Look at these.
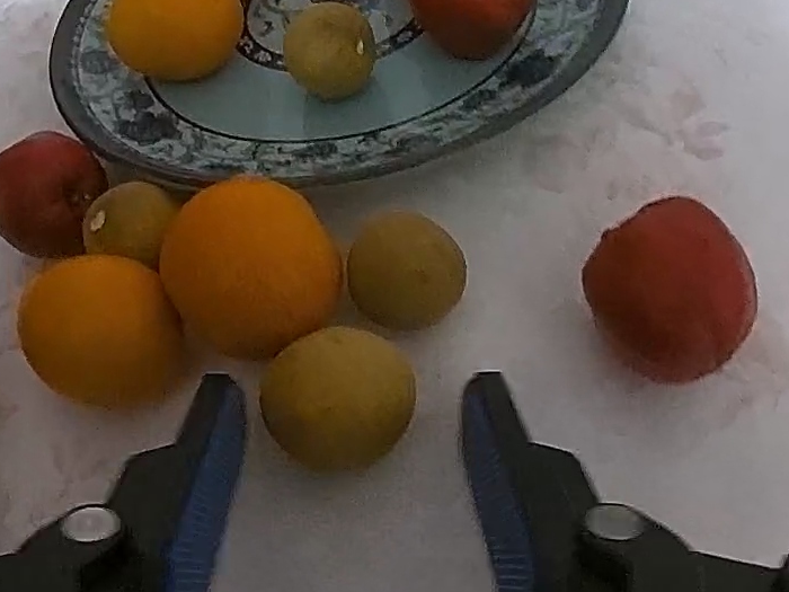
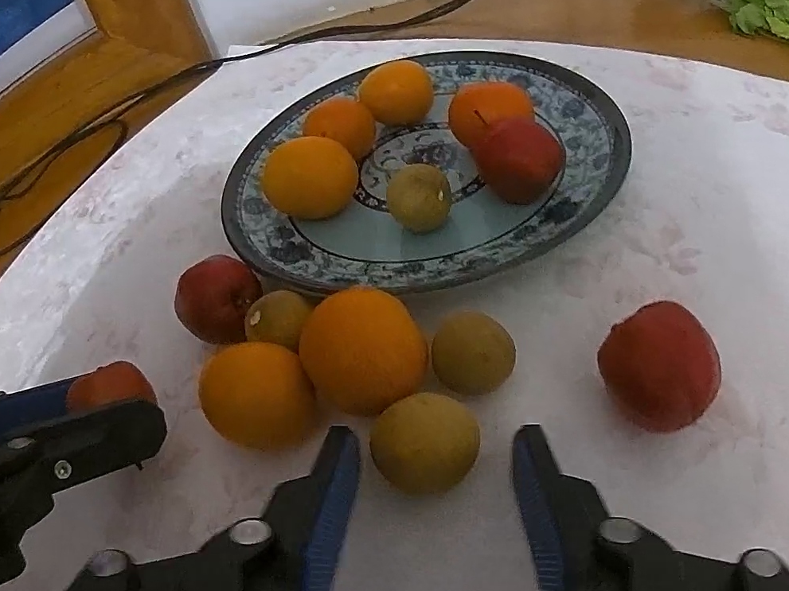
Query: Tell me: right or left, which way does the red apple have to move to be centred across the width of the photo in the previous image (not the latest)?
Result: right
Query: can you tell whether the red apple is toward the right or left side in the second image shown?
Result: left
